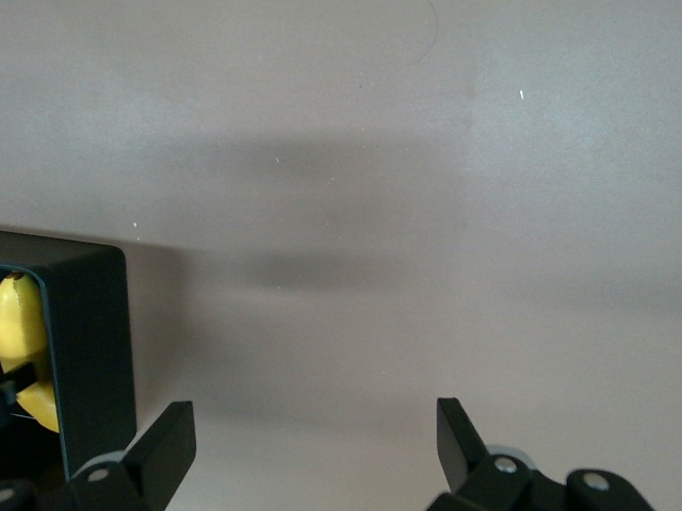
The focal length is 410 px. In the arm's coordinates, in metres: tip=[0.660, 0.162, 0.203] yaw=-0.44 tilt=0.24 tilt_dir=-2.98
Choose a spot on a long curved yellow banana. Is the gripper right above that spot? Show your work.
Long curved yellow banana: pixel (22, 324)
Where the gripper would land: (374, 269)
Offset right in the image ≈ -0.331 m
Offset up in the image ≈ -0.057 m
Image right, in the arm's axes = (cos(yaw), sin(yaw)) = (cos(-0.44), sin(-0.44)) = (0.905, -0.426)
Image up, in the arm's axes = (-sin(yaw), cos(yaw)) = (0.426, 0.905)
Move = offset right × image right + offset up × image up = -0.331 × (0.905, -0.426) + (-0.057) × (0.426, 0.905) = (-0.324, 0.089) m
New position = tip + move = (0.660, 0.162) + (-0.324, 0.089) = (0.336, 0.251) m
Length of the move = √((-0.324)² + 0.089²) = 0.336 m
Lined up (within 0.02 m)? 0.336 ≥ 0.02, so no
